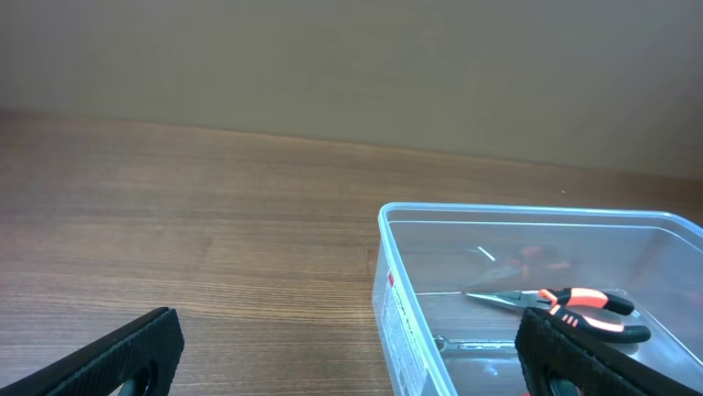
[INFO] the container located at (457, 248) L-R distance from jaws (m; use signs: + is right): +0.10
[INFO] forward distance from the jaw tips along the gripper's pointing direction to the container located at (457, 248) (m): 0.20
